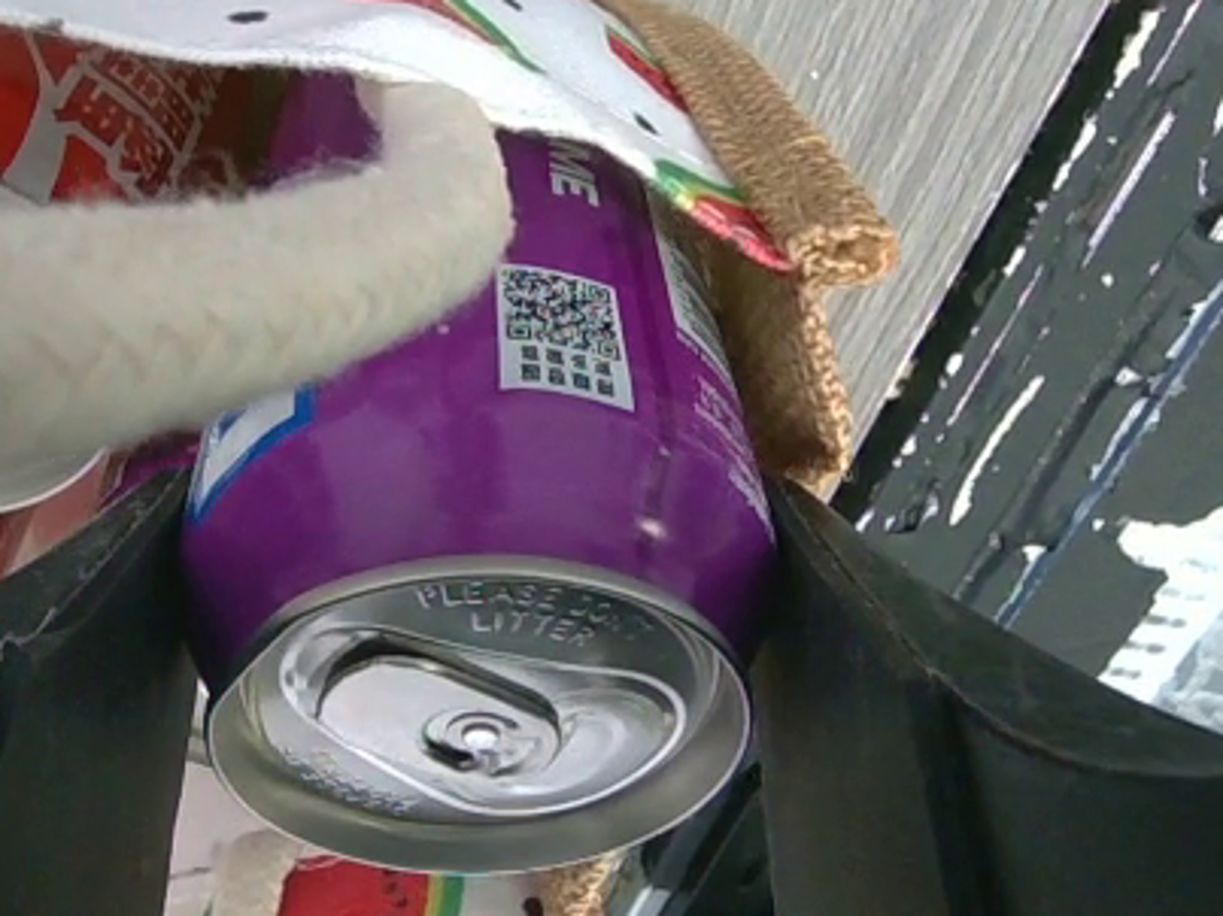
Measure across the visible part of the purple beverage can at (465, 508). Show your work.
Actual size ≈ 5.6 cm
Edges: (183, 548), (754, 469)
Size in the image = √((754 - 183)² + (548 - 469)²) = 576 px
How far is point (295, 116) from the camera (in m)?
0.16
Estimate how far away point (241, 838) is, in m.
0.20
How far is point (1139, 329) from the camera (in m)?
0.31
